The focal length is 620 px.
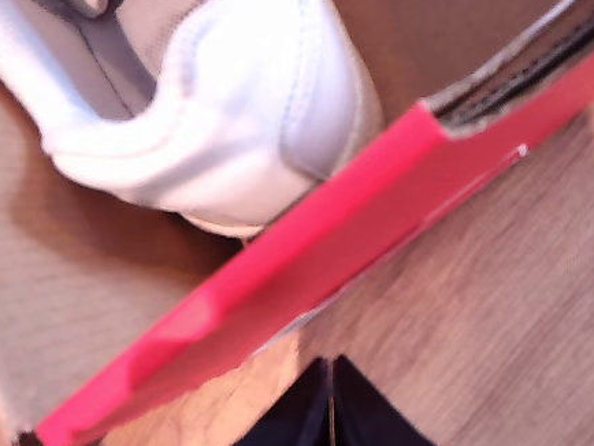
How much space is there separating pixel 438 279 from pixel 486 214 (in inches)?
0.99

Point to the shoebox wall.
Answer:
[315,246]

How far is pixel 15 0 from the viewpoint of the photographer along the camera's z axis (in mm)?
156

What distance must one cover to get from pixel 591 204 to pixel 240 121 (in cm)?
10.9

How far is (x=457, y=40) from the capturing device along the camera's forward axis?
18.8 centimetres

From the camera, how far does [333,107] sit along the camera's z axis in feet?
0.48

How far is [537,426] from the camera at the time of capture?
18.2cm

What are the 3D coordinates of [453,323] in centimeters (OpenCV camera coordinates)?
(4.9, 3.2, 19.1)

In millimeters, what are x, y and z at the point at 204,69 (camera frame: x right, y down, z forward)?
(-18, -30, 122)

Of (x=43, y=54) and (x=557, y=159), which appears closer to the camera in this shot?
(x=43, y=54)

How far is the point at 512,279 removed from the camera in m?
0.18

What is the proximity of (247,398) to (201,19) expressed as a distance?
0.14 metres

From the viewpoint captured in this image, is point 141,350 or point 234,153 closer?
point 141,350

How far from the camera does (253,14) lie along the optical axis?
12.7 cm

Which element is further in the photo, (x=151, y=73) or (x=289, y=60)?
(x=151, y=73)

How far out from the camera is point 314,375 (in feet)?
0.39

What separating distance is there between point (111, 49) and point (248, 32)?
9.8 cm

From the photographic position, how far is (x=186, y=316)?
0.09 metres
